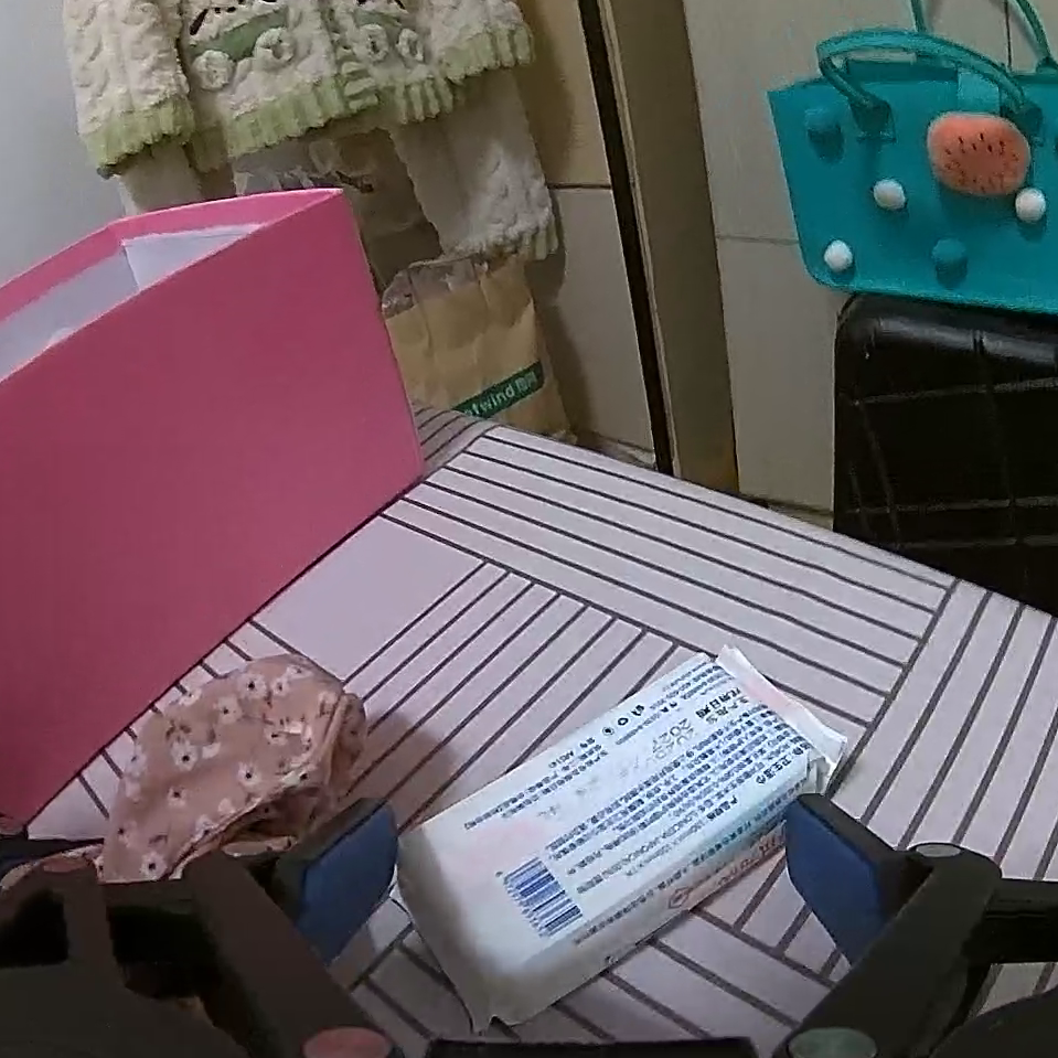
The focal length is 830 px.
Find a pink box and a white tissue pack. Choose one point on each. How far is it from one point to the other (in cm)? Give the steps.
Pink box: at (173, 412), depth ≈ 20.6 cm
White tissue pack: at (530, 885), depth ≈ 13.9 cm
Gap in the image plane ≈ 15.0 cm
Depth gap = 20.6 - 13.9 = 6.7 cm
Distance = √(gap in the image plane² + depth gap²) = √(15.0² + 6.7²) = 16.4 cm
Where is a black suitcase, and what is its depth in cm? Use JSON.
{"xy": [1026, 457], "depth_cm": 63.5}
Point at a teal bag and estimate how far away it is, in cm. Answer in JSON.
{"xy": [940, 173], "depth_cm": 52.8}
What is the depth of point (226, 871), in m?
0.09
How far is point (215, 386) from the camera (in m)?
0.21
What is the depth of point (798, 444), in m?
1.04
